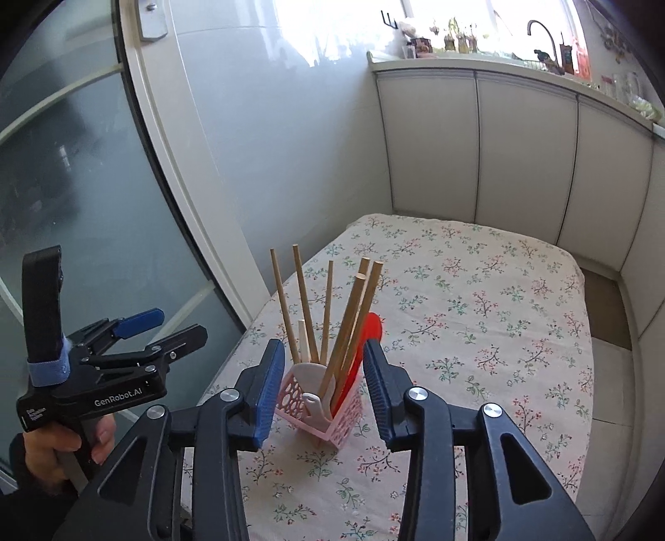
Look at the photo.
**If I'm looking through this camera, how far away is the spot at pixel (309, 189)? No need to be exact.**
27 inches

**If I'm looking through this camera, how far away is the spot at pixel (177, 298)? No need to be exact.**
13 inches

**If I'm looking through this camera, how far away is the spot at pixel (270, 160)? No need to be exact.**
22 inches

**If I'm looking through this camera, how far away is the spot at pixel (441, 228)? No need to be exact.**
22 inches

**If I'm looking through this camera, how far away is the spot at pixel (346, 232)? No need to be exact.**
25 inches

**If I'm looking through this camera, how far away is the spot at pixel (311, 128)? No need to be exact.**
24 inches

